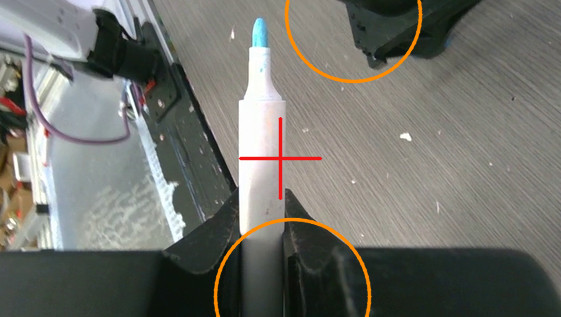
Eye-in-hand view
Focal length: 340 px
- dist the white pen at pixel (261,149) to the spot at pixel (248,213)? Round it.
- About 2 cm, straight-line.
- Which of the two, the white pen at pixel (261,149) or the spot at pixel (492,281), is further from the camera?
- That would be the white pen at pixel (261,149).
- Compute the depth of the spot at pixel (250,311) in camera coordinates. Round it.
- Somewhere near 9 cm.
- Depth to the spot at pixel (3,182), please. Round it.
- 295 cm.
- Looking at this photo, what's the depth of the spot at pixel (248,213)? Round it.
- Depth: 9 cm.
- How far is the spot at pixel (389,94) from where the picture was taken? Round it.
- I'd estimate 32 cm.
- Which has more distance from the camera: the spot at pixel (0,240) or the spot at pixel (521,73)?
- It would be the spot at pixel (0,240).
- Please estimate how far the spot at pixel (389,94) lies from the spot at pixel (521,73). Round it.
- The distance is about 10 cm.
